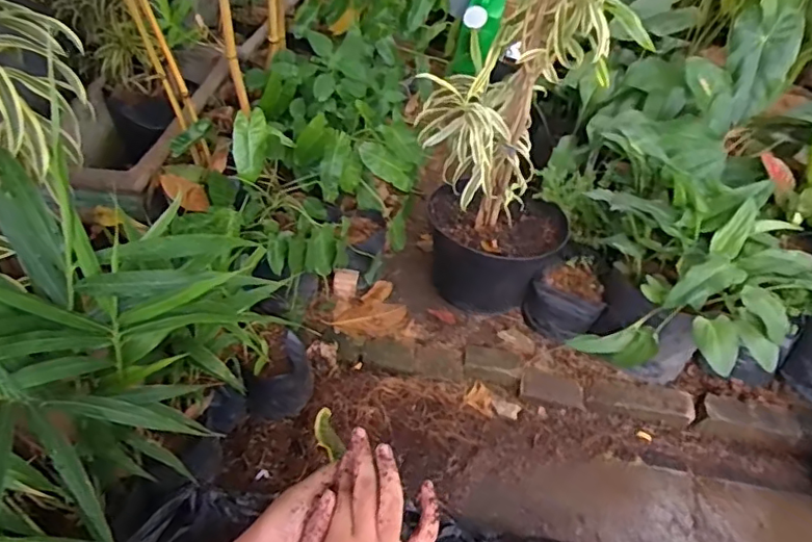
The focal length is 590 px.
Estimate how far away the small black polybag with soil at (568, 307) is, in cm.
117.3
